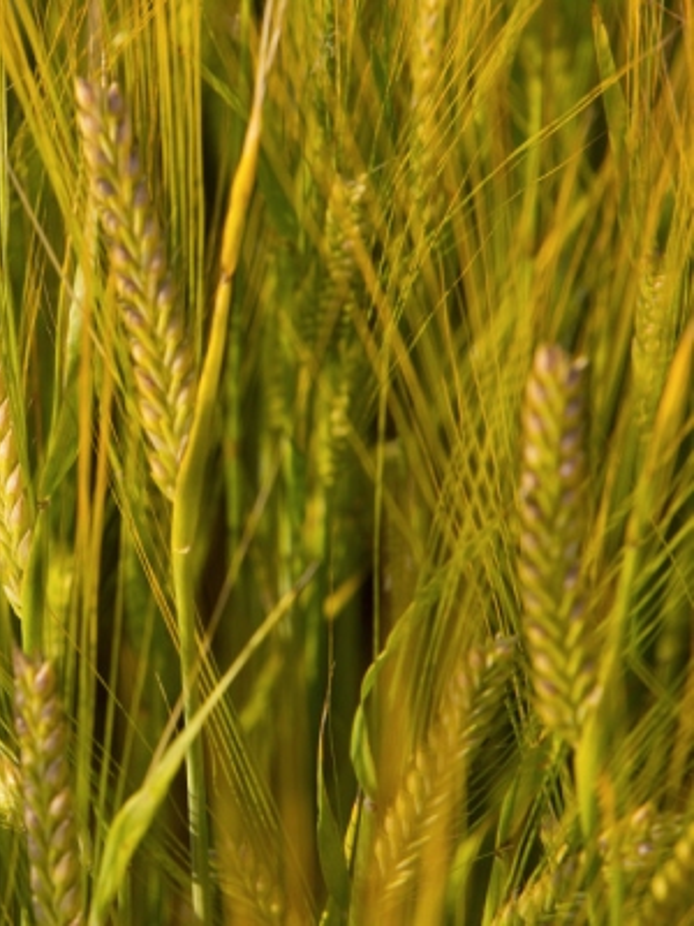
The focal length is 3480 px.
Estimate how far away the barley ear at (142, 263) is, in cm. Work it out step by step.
Opposite edges: (84, 78), (172, 499)
True size ≈ 8.7 cm
Apparent size = √((172 - 84)² + (499 - 78)²) = 430 px
Depth = focal length · true size / apparent size = 3480 · 8.7 / 430 = 70.4 cm
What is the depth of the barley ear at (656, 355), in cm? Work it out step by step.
Opposite edges: (659, 261), (642, 432)
True size ≈ 3.8 cm
Apparent size = √((659 - 642)² + (432 - 261)²) = 172 px
Depth = focal length · true size / apparent size = 3480 · 3.8 / 172 = 76.9 cm
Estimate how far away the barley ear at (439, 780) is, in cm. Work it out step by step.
Opposite edges: (476, 649), (389, 925)
True size ≈ 6.2 cm
Apparent size = √((476 - 389)² + (925 - 649)²) = 289 px
Depth = focal length · true size / apparent size = 3480 · 6.2 / 289 = 74.7 cm
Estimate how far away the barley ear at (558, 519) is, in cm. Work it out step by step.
Opposite edges: (546, 344), (558, 740)
True size ≈ 7.8 cm
Apparent size = √((558 - 546)² + (740 - 344)²) = 396 px
Depth = focal length · true size / apparent size = 3480 · 7.8 / 396 = 68.5 cm
